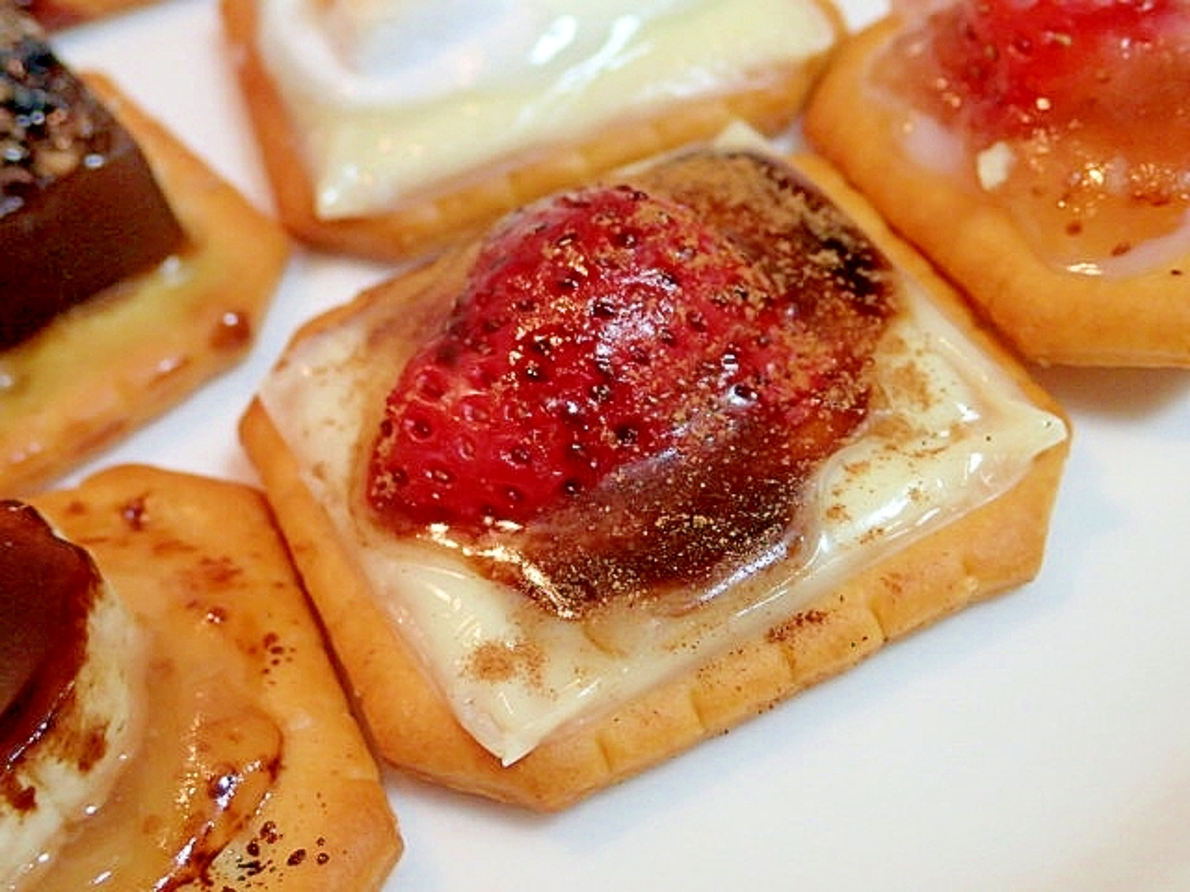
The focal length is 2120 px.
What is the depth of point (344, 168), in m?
0.173
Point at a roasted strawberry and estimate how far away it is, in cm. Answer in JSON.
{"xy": [633, 383], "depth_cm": 14.5}
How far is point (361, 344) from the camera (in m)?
0.160
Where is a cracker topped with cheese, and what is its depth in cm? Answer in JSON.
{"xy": [644, 472], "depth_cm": 14.5}
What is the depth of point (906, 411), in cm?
14.9
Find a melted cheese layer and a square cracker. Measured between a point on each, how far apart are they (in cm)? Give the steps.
Melted cheese layer: pixel (629, 653), depth ≈ 14.1 cm
Square cracker: pixel (709, 688), depth ≈ 14.4 cm
Offset across the image ≈ 0.6 cm
Depth offset = 14.4 - 14.1 = 0.3 cm
Total distance = sqrt(offset across the image^2 + depth offset^2) = sqrt(0.6^2 + 0.3^2) = 0.7 cm
